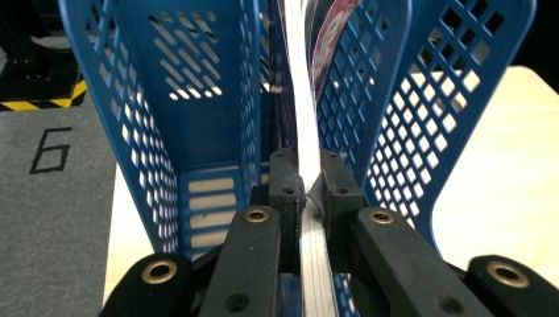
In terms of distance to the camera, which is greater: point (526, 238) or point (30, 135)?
point (30, 135)
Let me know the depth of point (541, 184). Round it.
around 17 in
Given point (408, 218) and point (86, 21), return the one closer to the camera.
point (86, 21)
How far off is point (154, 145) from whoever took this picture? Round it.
around 10 in
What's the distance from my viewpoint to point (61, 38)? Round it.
around 56 in
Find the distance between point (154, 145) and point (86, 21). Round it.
around 5 in
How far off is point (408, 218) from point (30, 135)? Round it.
around 54 in
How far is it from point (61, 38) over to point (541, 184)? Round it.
around 75 in
